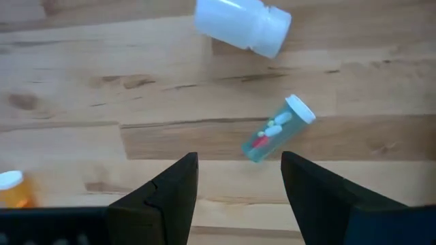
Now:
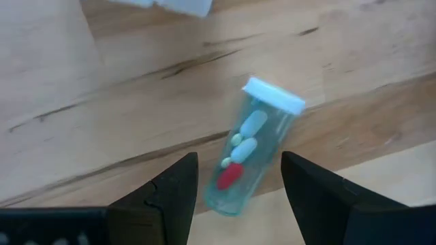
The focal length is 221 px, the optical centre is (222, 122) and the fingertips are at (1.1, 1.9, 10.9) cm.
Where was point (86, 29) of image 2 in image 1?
[211, 50]
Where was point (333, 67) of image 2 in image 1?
[344, 95]
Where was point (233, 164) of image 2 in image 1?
[265, 136]
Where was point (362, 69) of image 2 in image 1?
[364, 101]
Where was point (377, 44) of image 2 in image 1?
[379, 88]
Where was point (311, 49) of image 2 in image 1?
[332, 82]
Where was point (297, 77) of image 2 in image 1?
[318, 96]
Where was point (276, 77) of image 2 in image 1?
[306, 93]
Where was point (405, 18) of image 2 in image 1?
[403, 75]
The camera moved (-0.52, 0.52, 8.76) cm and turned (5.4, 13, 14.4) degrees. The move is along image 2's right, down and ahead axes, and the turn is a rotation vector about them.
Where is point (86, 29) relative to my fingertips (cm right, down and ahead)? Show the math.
In image 1: (211, 50)
Lens distortion: small
Without the rotation = (211, 50) rotated by (-5.4, -13, -14.4) degrees = (145, 81)
Disparity in x = 145 − 86 = 59 px
Pixels from centre = 145 − 222 = -77 px
Depth = (focal length × move right − pixels from centre × move ahead) ÷ disparity = (221 × (-0.52) − (-77) × 8.76) ÷ 59 = (-114.92 − (-674.52)) ÷ 59 = 559.6 ÷ 59 = 9.5 cm
Right of the camera = (x − centre x) × depth ÷ focal length = (86 − 222) × 9.5 ÷ 221 = -5.8 cm
Down from the camera = (y − centre y) × depth ÷ focal length = (29 − 122) × 9.5 ÷ 221 = -4.0 cm
Offset = (right, down, depth) − fingertips = (-5.8, -4.0, 9.5) − (1.1, 1.9, 10.9) = (-6.9, -5.9, -1.4) cm
Between the fingers? no
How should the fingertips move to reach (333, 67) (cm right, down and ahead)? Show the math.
In image 1: (344, 95)
Lens distortion: small
Without the rotation = (344, 95) rotated by (-5.4, -13, -14.4) degrees = (278, 97)
Disparity in x = 278 − 333 = -55 px
Pixels from centre = 278 − 222 = 56 px
Depth = (focal length × move right − pixels from centre × move ahead) ÷ disparity = (221 × (-0.52) − 56 × 8.76) ÷ (-55) = (-114.92 − 490.56) ÷ (-55) = -605.48 ÷ (-55) = 11.0 cm
Right of the camera = (x − centre x) × depth ÷ focal length = (333 − 222) × 11.0 ÷ 221 = 5.5 cm
Down from the camera = (y − centre y) × depth ÷ focal length = (67 − 122) × 11.0 ÷ 221 = -2.7 cm
Offset = (right, down, depth) − fingertips = (5.5, -2.7, 11.0) − (1.1, 1.9, 10.9) = (4.4, -4.6, 0.1) cm
Between the fingers? no
